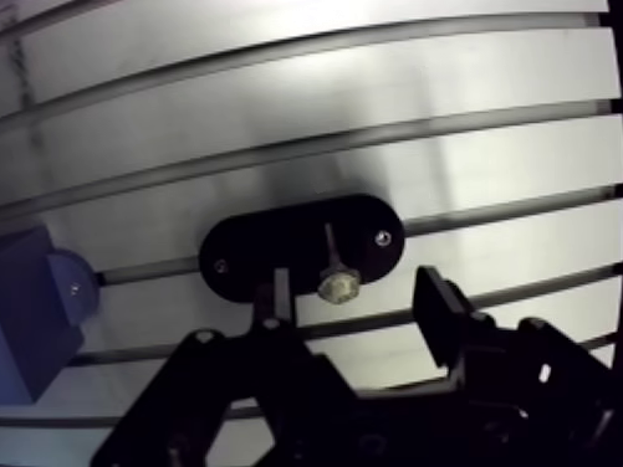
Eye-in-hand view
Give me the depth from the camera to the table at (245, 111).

Approximately 22.6 cm.

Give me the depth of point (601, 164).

Approximately 23.6 cm.

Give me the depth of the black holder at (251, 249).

Approximately 23.2 cm.

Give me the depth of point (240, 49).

Approximately 22.2 cm.

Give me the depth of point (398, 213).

Approximately 24.2 cm.

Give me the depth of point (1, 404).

Approximately 19.3 cm.

